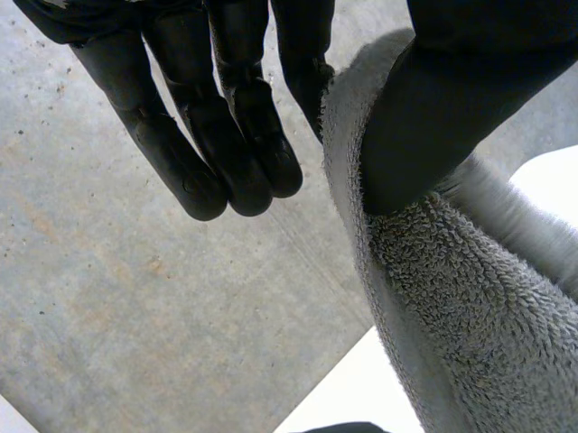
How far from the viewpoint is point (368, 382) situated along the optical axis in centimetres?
63.3

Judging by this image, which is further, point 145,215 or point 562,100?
point 562,100

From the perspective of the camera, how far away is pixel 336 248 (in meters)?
0.780

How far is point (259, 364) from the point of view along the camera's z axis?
2.339 feet

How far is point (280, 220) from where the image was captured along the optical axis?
0.748 metres

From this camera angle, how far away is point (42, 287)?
0.618m

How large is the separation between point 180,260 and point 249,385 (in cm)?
28.6

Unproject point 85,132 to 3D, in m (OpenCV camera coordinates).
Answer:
(-0.379, -0.162, 0.653)

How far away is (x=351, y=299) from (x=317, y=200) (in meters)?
0.230

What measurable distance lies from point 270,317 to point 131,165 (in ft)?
1.326

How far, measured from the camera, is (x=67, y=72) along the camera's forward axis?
0.650 m

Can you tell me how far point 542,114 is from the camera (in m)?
0.976

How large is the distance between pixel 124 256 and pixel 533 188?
0.908 metres

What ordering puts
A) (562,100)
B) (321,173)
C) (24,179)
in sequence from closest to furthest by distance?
(24,179) < (321,173) < (562,100)

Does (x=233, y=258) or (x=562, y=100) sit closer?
(x=233, y=258)

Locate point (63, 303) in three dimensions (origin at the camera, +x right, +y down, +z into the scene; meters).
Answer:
(-0.402, 0.150, 0.625)

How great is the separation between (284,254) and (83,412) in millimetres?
461

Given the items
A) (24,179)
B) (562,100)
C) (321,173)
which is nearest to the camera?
(24,179)

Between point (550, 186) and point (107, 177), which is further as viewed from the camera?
point (550, 186)

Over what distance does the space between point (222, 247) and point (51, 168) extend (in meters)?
0.339

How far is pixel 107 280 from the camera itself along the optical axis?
2.121ft

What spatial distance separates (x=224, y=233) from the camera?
712 mm

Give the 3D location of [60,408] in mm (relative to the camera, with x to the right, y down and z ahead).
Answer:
(-398, 329, 611)
